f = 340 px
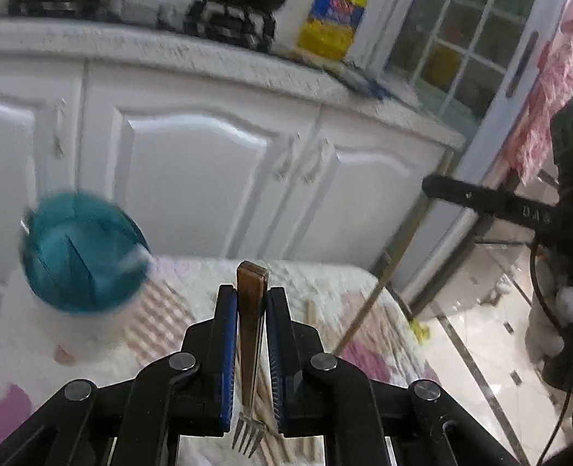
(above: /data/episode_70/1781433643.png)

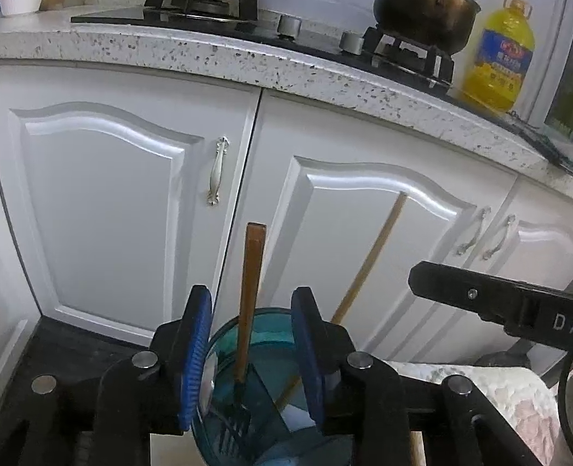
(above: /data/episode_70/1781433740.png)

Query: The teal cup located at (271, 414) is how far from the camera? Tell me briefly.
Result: It's roughly 0.211 meters from the lens.
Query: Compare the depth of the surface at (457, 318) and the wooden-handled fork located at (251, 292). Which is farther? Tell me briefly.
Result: The surface at (457, 318), by depth.
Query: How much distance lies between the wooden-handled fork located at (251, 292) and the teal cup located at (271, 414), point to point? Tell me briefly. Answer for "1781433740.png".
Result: 0.096 meters or so.
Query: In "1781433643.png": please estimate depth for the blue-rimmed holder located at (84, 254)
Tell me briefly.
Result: Somewhere near 0.304 meters.
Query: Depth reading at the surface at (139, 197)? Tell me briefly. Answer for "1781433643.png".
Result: The depth is 0.630 meters.
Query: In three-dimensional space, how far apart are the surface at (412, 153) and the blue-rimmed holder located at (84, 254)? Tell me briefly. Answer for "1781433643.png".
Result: Just about 0.786 meters.
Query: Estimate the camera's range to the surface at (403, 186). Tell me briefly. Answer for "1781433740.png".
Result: Somewhere near 0.487 meters.
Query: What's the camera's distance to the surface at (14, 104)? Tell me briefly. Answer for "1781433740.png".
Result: Looks like 0.368 meters.
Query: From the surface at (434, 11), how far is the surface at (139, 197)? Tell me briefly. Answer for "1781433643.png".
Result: 1.106 meters or so.
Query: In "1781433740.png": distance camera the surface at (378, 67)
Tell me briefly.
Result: Around 0.469 meters.
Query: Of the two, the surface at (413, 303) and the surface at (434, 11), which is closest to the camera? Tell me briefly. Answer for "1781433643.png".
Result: It looks like the surface at (434, 11) is nearer.
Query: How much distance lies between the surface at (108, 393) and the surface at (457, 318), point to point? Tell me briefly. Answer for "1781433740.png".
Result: approx 0.808 meters
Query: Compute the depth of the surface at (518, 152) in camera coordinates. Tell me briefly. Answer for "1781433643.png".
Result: Roughly 0.773 meters from the viewpoint.
